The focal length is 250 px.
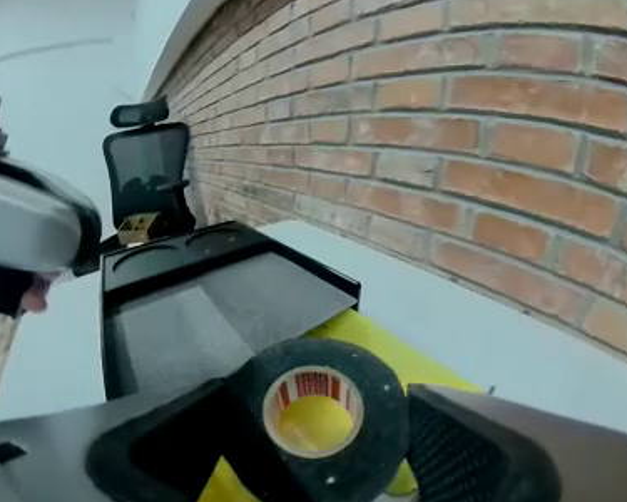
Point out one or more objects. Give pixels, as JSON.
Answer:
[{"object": "tape roll", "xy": [313, 427]}]

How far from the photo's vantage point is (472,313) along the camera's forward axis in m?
0.291

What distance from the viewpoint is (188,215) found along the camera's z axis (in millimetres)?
1131

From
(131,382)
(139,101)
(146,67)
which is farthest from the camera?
(139,101)

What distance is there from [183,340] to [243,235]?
0.180 m

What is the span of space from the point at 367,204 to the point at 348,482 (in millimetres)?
428

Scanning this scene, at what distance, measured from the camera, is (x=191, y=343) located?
0.567 feet

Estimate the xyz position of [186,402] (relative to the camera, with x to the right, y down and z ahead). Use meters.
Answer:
(-0.048, 0.056, 0.081)

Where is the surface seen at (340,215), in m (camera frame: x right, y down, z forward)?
(0.055, -0.075, 0.519)

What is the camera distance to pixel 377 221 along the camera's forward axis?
1.474 feet

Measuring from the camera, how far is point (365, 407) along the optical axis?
0.097 meters

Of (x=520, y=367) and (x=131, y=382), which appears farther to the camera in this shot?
(x=520, y=367)

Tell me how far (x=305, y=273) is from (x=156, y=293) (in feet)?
0.506

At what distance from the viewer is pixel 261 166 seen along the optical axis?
0.719 m

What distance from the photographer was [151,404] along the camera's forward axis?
0.243ft

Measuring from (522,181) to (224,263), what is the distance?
0.371 meters

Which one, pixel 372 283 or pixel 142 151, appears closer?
pixel 372 283

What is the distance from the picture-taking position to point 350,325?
0.225m
